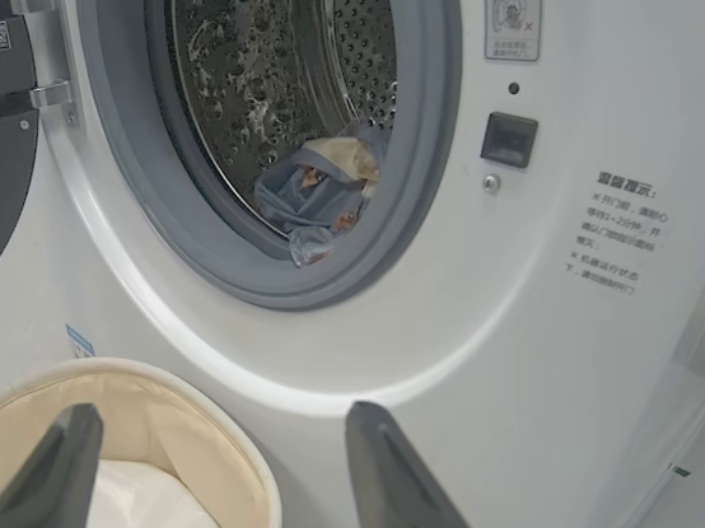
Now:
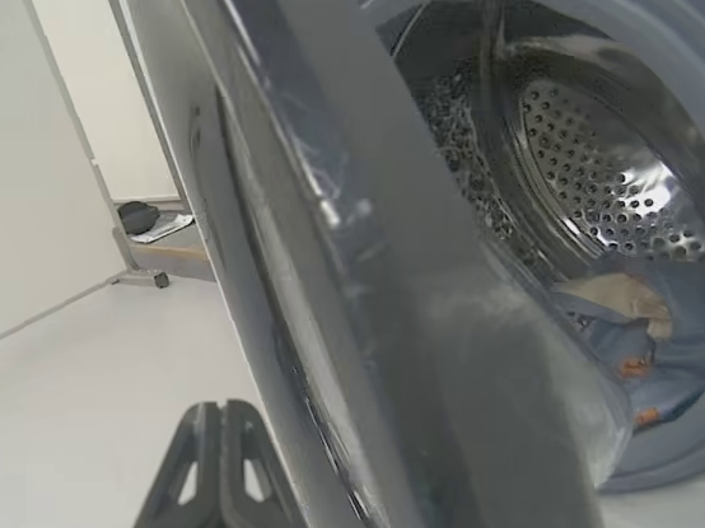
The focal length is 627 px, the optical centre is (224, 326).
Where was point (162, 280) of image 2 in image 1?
out of view
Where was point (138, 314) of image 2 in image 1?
out of view
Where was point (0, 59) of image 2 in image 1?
out of view
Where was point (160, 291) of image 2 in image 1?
out of view
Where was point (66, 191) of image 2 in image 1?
out of view
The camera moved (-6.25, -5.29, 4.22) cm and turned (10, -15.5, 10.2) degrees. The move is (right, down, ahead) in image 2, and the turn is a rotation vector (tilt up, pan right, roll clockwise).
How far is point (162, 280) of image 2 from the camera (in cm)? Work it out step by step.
In image 1: out of view, so can't triangulate
Depth by eye ≈ 217.8 cm
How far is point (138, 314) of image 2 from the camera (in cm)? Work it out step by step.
In image 1: out of view, so can't triangulate
Depth by eye ≈ 199.4 cm
